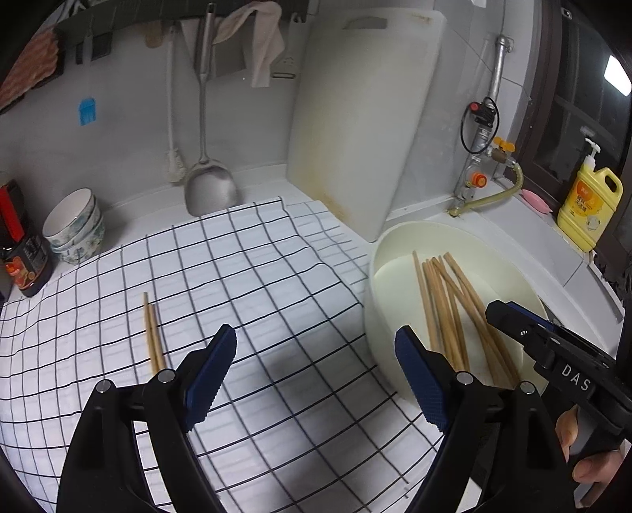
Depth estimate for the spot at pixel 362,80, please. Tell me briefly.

About 28.8 cm from the camera.

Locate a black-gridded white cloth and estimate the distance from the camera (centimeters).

245,276, 31.3 cm

